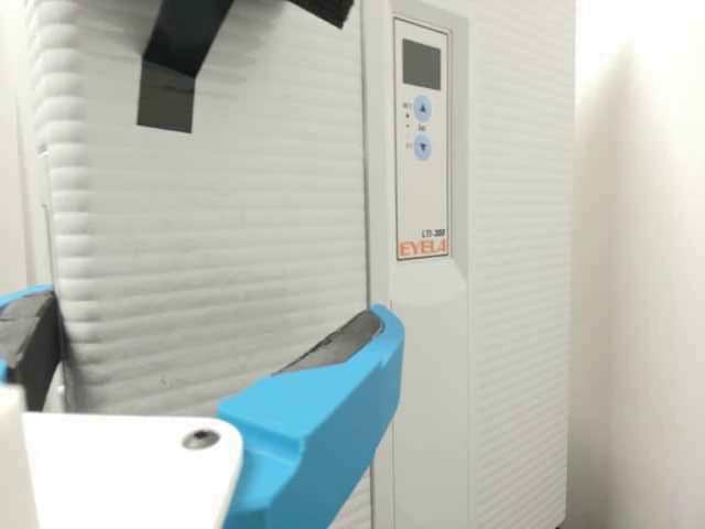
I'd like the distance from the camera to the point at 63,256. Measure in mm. 93 millimeters
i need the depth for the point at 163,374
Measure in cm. 10.3 centimeters
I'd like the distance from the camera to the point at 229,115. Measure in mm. 107 millimeters
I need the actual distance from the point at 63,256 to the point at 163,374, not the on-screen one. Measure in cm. 3.1 centimeters
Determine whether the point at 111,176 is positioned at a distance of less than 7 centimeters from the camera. No
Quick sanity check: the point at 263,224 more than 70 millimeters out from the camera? Yes
